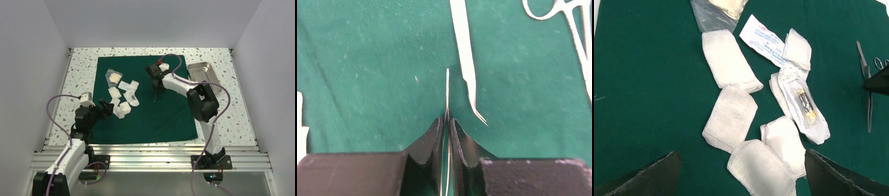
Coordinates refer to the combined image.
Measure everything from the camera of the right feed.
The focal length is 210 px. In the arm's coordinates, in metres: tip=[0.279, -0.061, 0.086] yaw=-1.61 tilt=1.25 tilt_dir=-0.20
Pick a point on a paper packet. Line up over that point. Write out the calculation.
Paper packet: at (763, 38)
Where the gripper would land: (710, 168)
Error right in the image ≈ 0.060 m
Error up in the image ≈ 0.181 m
Image right, in the arm's axes = (cos(yaw), sin(yaw)) = (cos(-1.61), sin(-1.61)) = (-0.039, -0.999)
Image up, in the arm's axes = (-sin(yaw), cos(yaw)) = (0.999, -0.039)
Move = error right · image right + error up · image up = 0.060 · (-0.039, -0.999) + 0.181 · (0.999, -0.039) = (0.178, -0.067) m
Goal = tip + move = (0.279, -0.061) + (0.178, -0.067) = (0.457, -0.128) m
Length of the move = √(0.178² + (-0.067)²) = 0.190 m
Lined up before the move (within 0.02 m)? 0.190 ≥ 0.02, so no
